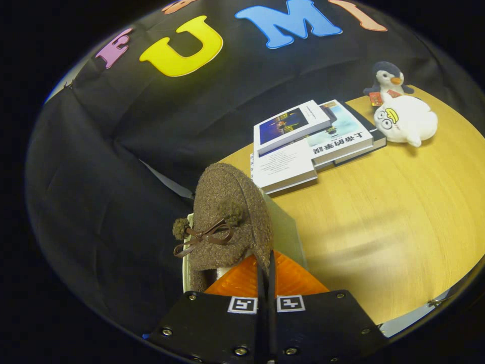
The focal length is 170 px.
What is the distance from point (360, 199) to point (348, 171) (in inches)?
3.66

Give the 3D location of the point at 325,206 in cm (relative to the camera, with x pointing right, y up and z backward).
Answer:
(18.7, -6.3, -33.6)

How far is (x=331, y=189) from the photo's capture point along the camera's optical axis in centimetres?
35.0

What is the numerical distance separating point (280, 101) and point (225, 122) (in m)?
0.26

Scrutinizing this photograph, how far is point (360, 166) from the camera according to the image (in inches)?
12.89

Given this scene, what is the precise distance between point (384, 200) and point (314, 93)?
559 millimetres

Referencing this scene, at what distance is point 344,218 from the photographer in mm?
294

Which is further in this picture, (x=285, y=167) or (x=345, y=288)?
(x=285, y=167)

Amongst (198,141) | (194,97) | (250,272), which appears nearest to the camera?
(250,272)

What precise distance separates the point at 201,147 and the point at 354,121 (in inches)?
26.88

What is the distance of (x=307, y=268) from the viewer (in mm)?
284

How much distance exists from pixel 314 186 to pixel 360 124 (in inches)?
8.88

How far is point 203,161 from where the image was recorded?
88.1 centimetres

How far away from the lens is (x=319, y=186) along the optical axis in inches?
14.70

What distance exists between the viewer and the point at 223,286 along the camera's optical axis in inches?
3.38

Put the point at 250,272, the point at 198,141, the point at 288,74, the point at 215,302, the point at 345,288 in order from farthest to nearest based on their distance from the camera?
the point at 198,141, the point at 288,74, the point at 345,288, the point at 250,272, the point at 215,302

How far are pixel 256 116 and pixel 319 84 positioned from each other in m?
0.32

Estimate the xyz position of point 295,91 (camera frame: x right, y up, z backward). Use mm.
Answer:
(200, 430, -558)

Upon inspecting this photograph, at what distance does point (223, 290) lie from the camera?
0.263 ft

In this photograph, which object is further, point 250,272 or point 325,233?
point 325,233

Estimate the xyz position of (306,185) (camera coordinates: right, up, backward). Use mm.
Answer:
(157, -9, -393)

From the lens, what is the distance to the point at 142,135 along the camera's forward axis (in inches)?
28.64

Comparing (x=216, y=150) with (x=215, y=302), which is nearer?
(x=215, y=302)
